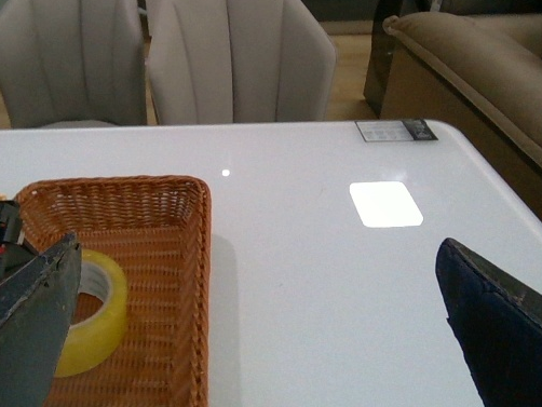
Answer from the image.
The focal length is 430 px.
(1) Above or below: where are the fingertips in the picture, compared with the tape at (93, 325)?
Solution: Above
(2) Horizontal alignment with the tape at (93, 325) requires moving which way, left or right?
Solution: Left
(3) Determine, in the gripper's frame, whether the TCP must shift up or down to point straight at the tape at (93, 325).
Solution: Down
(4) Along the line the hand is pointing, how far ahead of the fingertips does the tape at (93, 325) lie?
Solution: 18.0 cm
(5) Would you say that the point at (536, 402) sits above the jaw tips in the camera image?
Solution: No
